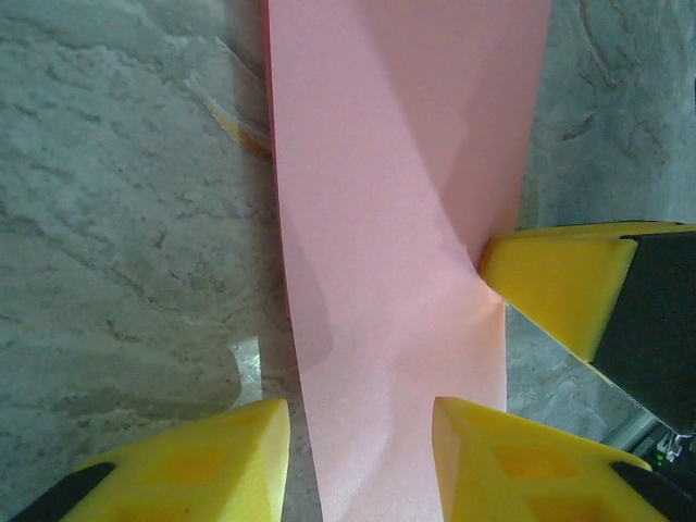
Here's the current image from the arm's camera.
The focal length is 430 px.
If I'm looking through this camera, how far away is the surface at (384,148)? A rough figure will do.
4 inches

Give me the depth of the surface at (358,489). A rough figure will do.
5 inches

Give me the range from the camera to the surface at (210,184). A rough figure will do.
3 inches

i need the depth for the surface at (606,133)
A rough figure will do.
7 inches

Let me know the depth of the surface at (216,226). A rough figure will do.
3 inches

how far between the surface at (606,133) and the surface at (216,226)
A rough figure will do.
7 inches

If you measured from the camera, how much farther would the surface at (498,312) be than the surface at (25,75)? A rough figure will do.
4 inches

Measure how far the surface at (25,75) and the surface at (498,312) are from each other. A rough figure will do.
6 inches

